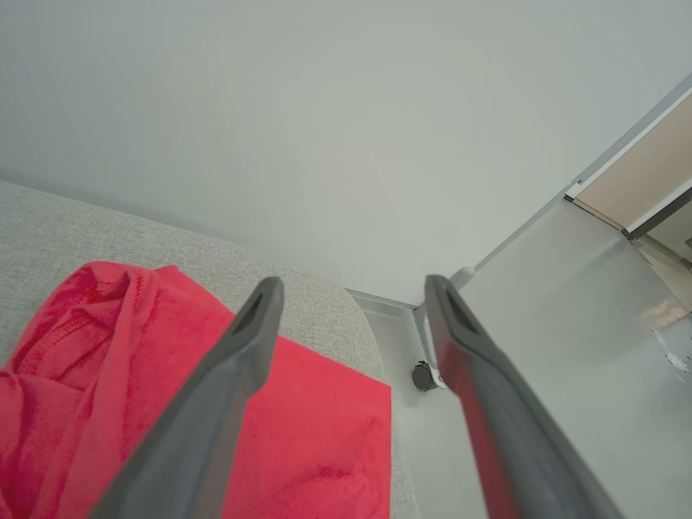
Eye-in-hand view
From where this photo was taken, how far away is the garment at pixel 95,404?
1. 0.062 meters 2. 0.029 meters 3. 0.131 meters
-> 3
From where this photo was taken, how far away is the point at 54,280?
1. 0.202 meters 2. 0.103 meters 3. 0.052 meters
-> 1
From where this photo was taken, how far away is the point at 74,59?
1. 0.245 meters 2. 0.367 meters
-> 2
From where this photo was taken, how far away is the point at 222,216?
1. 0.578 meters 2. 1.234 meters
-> 1
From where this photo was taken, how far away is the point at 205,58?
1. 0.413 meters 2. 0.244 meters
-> 1
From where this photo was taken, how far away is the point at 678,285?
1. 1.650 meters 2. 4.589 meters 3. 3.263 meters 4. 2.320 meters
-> 3
